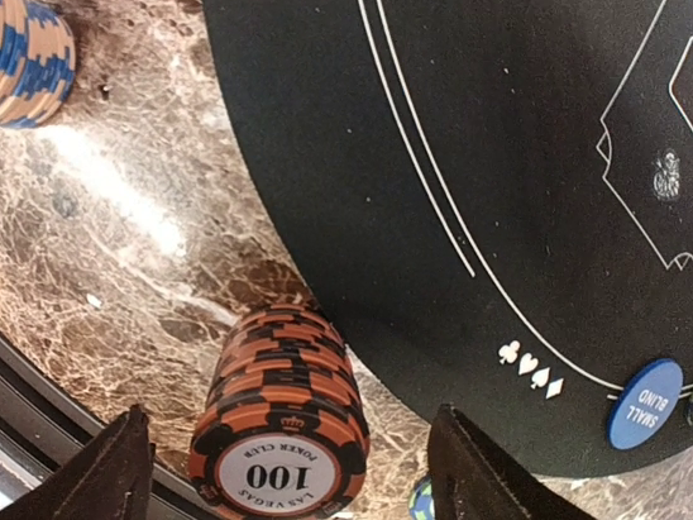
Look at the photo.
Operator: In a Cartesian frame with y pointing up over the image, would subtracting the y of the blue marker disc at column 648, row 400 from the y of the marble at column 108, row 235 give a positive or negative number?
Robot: positive
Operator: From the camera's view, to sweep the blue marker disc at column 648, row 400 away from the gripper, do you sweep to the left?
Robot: no
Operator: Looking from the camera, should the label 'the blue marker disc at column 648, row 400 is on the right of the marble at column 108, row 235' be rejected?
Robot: no
